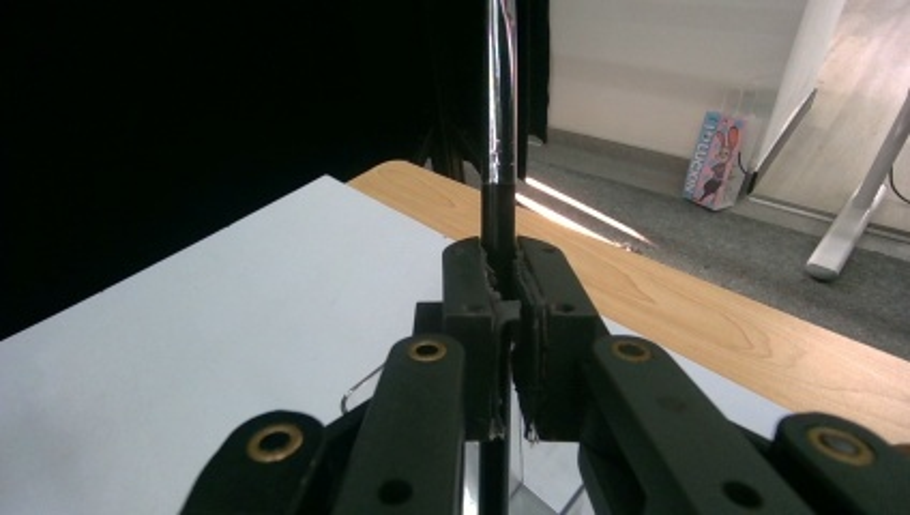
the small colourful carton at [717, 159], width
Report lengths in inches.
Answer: 6.1 inches
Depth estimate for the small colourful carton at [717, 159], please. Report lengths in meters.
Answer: 1.359 meters
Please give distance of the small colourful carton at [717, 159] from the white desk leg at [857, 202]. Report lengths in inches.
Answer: 15.5 inches
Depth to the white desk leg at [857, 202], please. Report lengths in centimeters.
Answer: 130.9 centimeters
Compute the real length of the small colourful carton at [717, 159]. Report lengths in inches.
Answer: 11.0 inches
